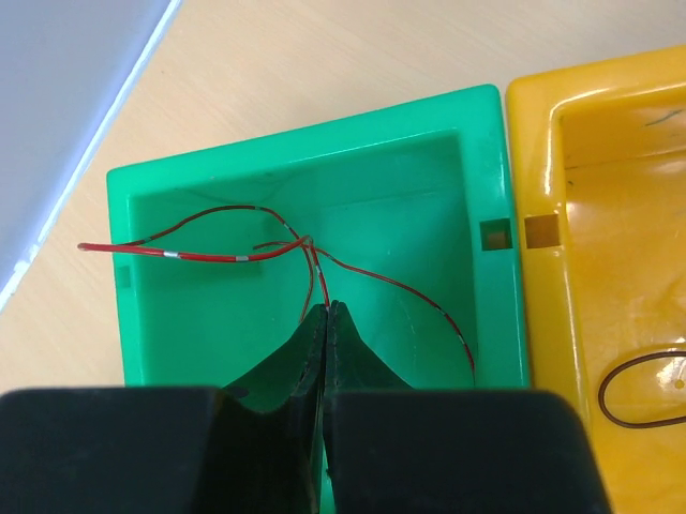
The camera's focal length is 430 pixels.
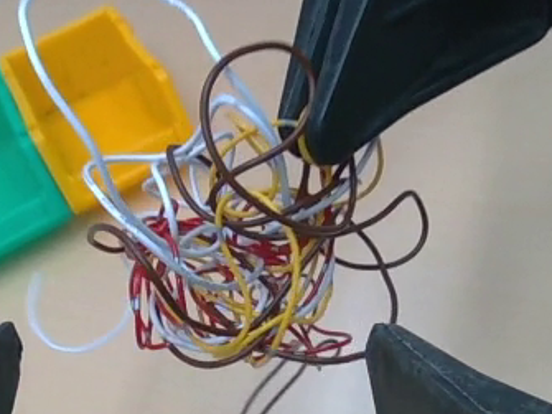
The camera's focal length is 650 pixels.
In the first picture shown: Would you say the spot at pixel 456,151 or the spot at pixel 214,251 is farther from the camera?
The spot at pixel 214,251.

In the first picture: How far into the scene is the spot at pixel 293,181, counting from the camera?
0.135 meters.

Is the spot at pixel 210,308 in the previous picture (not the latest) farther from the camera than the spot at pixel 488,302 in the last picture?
Nope.

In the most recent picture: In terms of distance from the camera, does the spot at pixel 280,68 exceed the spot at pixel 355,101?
Yep.

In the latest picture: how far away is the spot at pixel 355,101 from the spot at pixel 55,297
0.403 meters.

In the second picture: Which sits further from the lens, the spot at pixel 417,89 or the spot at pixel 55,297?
The spot at pixel 55,297.

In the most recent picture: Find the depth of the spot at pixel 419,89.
0.173 meters.

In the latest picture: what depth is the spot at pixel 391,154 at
0.539 meters.

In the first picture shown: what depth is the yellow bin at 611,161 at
0.151 meters.

